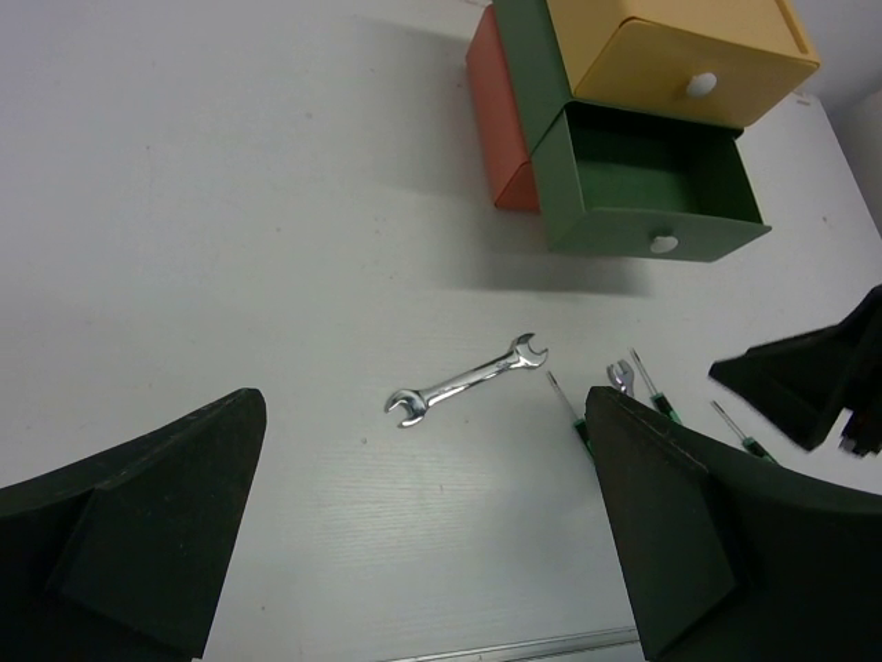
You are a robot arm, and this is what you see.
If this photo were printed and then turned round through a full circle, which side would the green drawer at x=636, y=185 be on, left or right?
right
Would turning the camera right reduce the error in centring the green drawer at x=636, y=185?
yes
